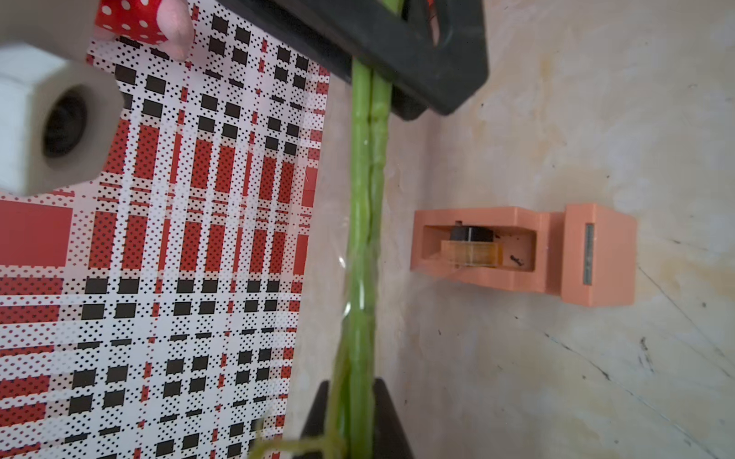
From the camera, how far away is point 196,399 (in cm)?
46.2

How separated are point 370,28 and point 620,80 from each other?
0.637 ft

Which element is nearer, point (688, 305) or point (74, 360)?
point (688, 305)

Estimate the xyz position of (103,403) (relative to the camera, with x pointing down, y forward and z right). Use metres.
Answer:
(0.214, 0.389, -0.347)

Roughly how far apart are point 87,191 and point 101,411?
269 mm

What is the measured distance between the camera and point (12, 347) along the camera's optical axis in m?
0.33

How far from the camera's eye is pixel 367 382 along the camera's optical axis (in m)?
0.06

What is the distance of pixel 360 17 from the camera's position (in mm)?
66

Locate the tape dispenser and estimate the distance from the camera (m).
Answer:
(523, 254), 0.192 m

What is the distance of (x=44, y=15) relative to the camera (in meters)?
0.07

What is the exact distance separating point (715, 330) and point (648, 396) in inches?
1.70

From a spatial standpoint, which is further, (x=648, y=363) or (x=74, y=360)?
(x=74, y=360)

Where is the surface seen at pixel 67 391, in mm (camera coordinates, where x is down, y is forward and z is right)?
(188, 365, -373)

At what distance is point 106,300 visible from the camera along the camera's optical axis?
0.38 meters

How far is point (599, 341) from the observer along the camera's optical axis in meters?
0.18

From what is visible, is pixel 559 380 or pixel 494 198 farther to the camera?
pixel 494 198

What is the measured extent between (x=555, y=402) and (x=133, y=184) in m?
0.49

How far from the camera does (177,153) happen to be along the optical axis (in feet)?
1.38
